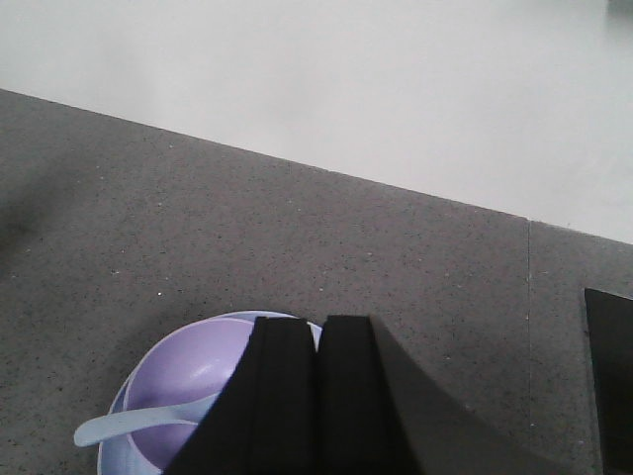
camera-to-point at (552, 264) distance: 23 in
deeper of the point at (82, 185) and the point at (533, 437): the point at (82, 185)
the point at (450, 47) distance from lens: 21 in
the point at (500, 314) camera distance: 21 in
